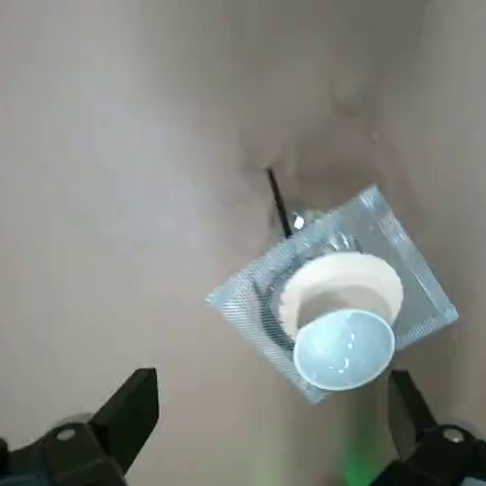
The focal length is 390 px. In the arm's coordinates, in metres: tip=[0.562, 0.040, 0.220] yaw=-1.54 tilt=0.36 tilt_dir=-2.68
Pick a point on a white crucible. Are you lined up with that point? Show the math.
White crucible: at (342, 344)
Going straight down, the gripper lands at: (260, 261)
Error right in the picture ≈ 0.048 m
Error up in the picture ≈ -0.052 m
Picture right, in the arm's axes = (cos(yaw), sin(yaw)) = (cos(-1.54), sin(-1.54)) = (0.031, -1.000)
Picture up, in the arm's axes = (-sin(yaw), cos(yaw)) = (1.000, 0.031)
Move = error right · picture right + error up · picture up = 0.048 · (0.031, -1.000) + (-0.052) · (1.000, 0.031) = (-0.051, -0.050) m
Goal = tip + move = (0.562, 0.040) + (-0.051, -0.050) = (0.511, -0.010) m
Length of the move = √((-0.051)² + (-0.050)²) = 0.071 m
Lined up (within 0.02 m)? 0.071 ≥ 0.02, so no
